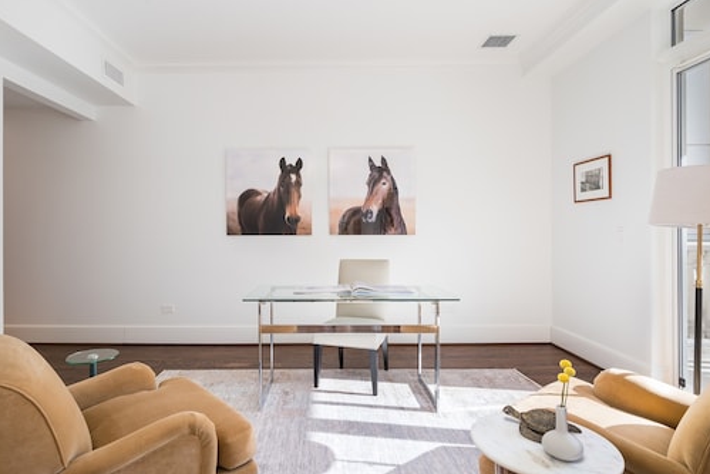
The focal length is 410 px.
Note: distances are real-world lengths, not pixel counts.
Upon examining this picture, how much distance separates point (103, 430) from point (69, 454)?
0.33 meters

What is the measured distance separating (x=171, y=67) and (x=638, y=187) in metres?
4.67

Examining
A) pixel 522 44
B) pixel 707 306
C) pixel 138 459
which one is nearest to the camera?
pixel 138 459

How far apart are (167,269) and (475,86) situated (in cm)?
404

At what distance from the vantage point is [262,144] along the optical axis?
4.57m

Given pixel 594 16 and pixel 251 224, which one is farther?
pixel 251 224

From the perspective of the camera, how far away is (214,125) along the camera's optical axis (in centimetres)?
453

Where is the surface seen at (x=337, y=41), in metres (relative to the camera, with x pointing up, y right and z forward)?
(1.93, -0.18, 4.04)

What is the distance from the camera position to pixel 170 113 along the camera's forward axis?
4.50 metres

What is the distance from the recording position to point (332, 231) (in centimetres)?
462

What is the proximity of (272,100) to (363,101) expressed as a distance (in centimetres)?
102

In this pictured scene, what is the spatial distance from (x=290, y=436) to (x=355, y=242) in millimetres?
2425

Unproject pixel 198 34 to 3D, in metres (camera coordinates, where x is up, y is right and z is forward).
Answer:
(1.91, -1.49, 3.78)

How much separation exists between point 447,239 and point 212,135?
2.89 metres

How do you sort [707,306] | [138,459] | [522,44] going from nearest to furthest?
1. [138,459]
2. [707,306]
3. [522,44]

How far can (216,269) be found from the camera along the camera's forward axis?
4.57 m

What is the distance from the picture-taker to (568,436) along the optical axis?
137cm

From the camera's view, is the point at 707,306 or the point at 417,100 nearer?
the point at 707,306

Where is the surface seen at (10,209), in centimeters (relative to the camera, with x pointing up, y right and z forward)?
(31, -391, 441)

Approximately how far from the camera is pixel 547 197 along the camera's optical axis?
478 cm

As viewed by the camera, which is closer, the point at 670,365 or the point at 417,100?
the point at 670,365

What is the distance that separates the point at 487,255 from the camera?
15.5 feet

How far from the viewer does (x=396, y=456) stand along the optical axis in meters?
2.37
